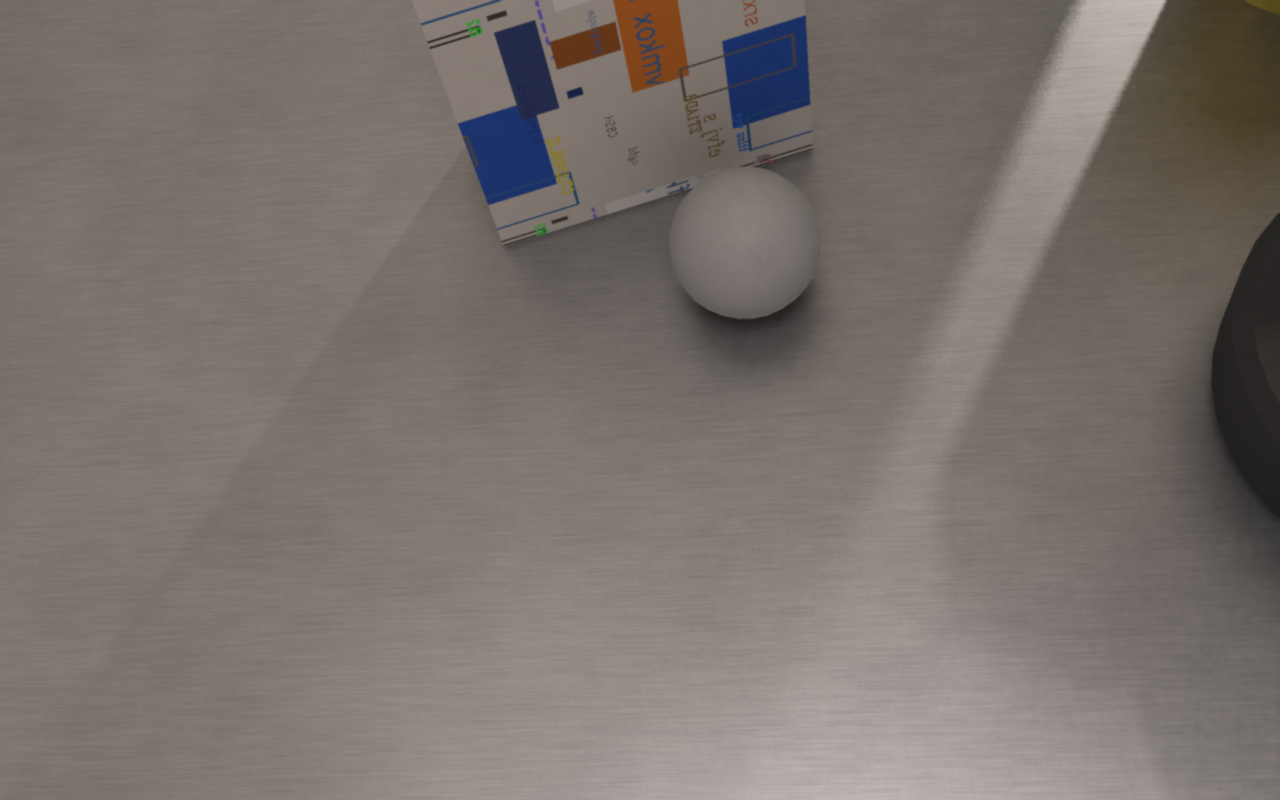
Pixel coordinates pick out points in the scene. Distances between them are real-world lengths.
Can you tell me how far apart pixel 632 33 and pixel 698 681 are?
159 millimetres

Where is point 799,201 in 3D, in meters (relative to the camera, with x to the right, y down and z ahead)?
(0.041, -0.051, 0.419)

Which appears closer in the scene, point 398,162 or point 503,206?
point 503,206

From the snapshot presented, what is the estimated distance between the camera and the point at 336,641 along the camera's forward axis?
416 mm

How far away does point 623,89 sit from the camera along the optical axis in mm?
417

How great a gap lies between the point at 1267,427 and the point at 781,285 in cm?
12.1

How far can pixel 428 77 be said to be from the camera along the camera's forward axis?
49.4cm

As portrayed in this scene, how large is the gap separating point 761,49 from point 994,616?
15.4cm

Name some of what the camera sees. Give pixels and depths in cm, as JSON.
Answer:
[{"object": "ball", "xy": [744, 242], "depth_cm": 41.0}]

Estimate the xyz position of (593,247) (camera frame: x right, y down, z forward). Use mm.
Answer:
(-13, -43, 459)

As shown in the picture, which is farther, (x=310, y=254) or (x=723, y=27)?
(x=310, y=254)

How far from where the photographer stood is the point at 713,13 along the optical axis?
0.402 metres

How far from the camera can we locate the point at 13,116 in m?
0.508

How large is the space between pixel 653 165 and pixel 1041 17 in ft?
0.411

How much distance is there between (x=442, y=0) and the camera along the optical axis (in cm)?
37.2

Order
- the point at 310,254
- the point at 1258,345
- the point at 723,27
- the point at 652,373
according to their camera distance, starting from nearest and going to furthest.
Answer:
the point at 1258,345 → the point at 723,27 → the point at 652,373 → the point at 310,254

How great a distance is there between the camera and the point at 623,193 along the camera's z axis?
17.97 inches

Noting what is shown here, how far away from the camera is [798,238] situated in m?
0.415
